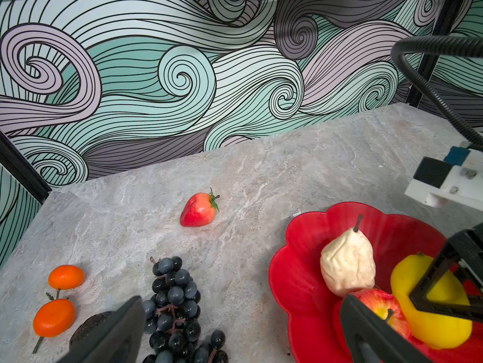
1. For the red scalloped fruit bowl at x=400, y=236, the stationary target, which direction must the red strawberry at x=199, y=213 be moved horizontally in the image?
Right.
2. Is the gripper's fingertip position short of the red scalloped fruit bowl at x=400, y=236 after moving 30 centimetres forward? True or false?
False.
